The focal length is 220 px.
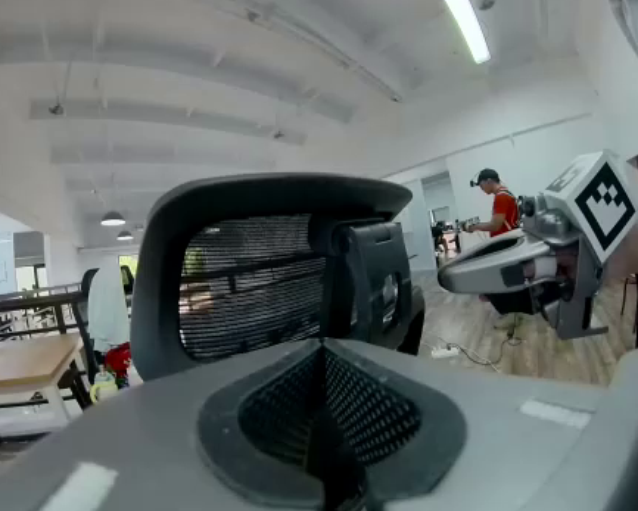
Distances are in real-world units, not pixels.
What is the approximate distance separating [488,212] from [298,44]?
3.63m

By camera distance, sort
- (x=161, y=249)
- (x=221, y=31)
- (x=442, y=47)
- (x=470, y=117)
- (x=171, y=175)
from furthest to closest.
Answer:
(x=171, y=175)
(x=470, y=117)
(x=442, y=47)
(x=221, y=31)
(x=161, y=249)

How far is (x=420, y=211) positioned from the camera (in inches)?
156.29

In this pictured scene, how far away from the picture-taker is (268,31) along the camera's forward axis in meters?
1.88

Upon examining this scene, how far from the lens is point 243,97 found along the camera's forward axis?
3.15m

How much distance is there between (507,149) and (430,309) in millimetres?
2572

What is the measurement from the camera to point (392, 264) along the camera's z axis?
0.545 feet

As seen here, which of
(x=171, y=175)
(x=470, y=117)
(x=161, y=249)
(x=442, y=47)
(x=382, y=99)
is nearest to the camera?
(x=161, y=249)

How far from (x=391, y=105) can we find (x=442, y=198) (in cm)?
205.2

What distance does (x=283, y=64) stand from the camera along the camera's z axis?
8.218ft

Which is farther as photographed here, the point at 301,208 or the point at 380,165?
the point at 380,165

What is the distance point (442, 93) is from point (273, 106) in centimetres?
301.2

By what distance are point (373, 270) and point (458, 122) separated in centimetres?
399.4

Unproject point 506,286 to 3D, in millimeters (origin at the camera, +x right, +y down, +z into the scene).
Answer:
(155, 29, 153)

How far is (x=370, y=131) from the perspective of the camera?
3974mm

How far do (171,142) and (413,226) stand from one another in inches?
208.41

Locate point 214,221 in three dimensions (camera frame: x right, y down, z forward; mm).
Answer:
(-69, -21, 136)

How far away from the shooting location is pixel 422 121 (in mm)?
3204

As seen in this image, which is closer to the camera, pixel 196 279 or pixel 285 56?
pixel 196 279

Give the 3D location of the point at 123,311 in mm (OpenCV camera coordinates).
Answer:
(-1252, 392, 1154)

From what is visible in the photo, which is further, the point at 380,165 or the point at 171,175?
the point at 171,175

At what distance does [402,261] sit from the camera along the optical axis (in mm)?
176

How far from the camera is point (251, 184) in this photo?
0.12 m
